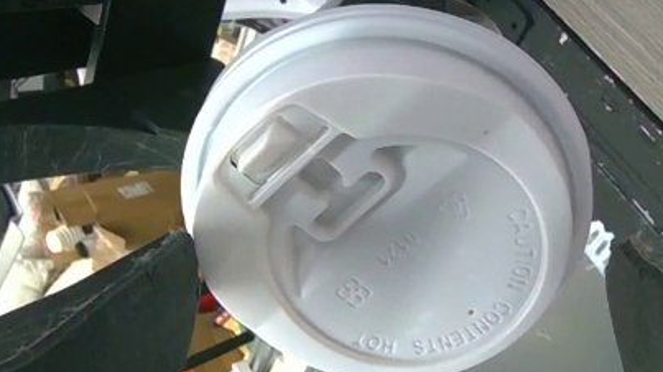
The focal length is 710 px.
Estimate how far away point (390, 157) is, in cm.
14.0
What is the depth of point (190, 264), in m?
0.139
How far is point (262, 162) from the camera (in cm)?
13.5
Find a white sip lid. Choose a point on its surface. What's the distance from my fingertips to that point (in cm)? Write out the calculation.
Where the fingertips would meet: at (402, 235), depth ≈ 14.9 cm
White sip lid: at (389, 155), depth ≈ 14.0 cm
Ahead = object depth - fingertip depth = 14.0 - 14.9 = -0.9 cm
Right of the fingertips ≈ -0.3 cm
Down from the fingertips ≈ -1.7 cm
Total distance = √(ahead² + right² + down²) = √((-0.9)² + (-0.3)² + (-1.7)²) = 1.9 cm
